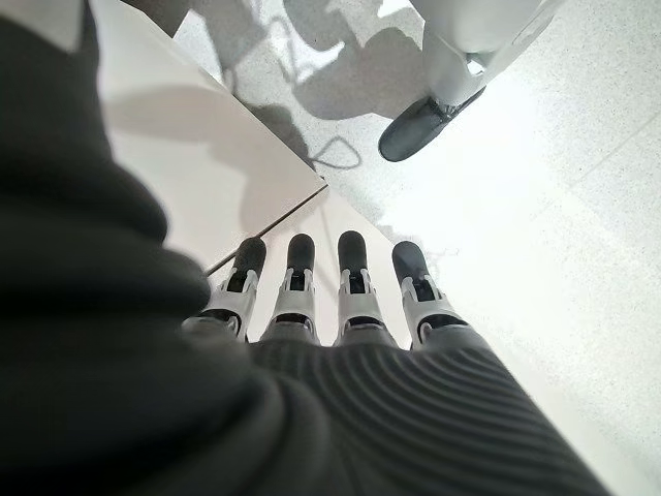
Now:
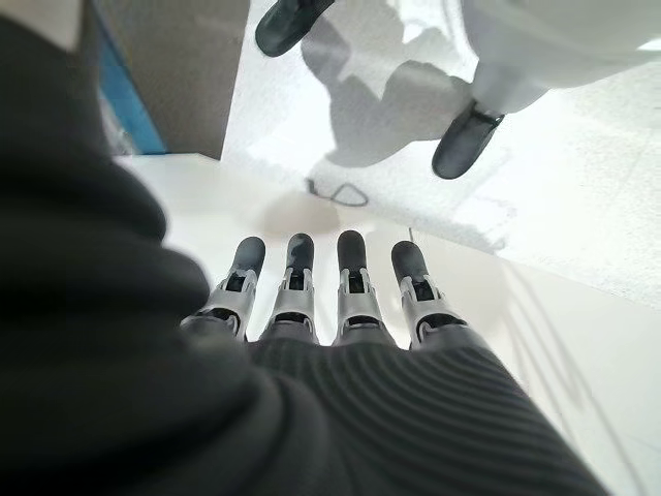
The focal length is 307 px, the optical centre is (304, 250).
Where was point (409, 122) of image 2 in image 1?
[373, 87]
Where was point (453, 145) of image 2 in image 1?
[403, 129]
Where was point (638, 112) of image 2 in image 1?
[566, 167]
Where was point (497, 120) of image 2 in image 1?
[446, 114]
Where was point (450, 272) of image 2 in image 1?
hidden
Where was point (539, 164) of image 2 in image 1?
[466, 180]
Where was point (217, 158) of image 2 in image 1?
[170, 35]
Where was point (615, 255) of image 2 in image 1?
[490, 285]
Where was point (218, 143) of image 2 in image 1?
[176, 18]
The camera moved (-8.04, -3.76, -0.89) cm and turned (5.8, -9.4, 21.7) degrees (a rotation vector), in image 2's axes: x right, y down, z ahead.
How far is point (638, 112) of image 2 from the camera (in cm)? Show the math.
Same point in image 1: (566, 167)
Lens distortion: too large to triangulate
Depth by eye ≈ 44.8 cm
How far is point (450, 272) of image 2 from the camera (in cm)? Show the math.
Same point in image 1: hidden, so can't triangulate
Depth by eye ≈ 38.7 cm
